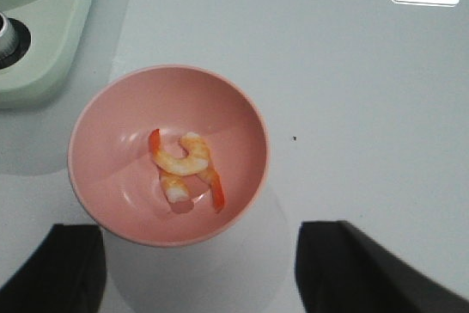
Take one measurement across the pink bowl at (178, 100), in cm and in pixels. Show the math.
True size: about 13.2 cm
Edge pixels: (68, 156), (268, 156)
Size in pixels = 268 - 68 = 200 px
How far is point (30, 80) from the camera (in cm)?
31.1
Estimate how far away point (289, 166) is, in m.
0.34
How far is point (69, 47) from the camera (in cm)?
33.3
